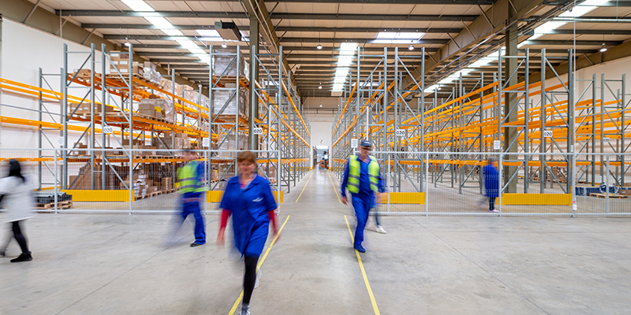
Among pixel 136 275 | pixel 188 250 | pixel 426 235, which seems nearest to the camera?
pixel 136 275

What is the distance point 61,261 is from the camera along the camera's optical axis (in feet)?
14.8

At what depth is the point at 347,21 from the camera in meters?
14.9

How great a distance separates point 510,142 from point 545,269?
8872mm

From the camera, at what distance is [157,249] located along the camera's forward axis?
507 centimetres

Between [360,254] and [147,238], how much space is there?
426 centimetres

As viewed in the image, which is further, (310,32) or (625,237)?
(310,32)

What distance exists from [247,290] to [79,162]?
11.6 meters

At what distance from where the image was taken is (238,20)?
14773mm

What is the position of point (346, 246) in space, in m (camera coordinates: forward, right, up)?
(5.24, 0.57, -1.65)

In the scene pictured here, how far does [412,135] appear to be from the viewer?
23828 mm

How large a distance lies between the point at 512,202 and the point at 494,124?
12.1 ft

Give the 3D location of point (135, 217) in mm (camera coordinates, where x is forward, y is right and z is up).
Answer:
(7602, -4816, -1612)

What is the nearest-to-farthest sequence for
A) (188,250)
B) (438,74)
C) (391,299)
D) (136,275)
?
(391,299)
(136,275)
(188,250)
(438,74)

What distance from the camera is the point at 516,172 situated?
1001 centimetres

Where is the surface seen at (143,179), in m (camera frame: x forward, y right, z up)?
(10.66, -6.46, -0.84)

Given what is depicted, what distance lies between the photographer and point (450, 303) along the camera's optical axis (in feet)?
10.6

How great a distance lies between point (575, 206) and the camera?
25.6ft

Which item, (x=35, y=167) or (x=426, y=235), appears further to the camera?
(x=35, y=167)

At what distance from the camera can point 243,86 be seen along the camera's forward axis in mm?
11383

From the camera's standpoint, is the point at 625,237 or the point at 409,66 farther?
the point at 409,66

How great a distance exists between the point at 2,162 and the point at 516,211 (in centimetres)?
1762

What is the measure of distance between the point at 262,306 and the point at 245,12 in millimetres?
13675
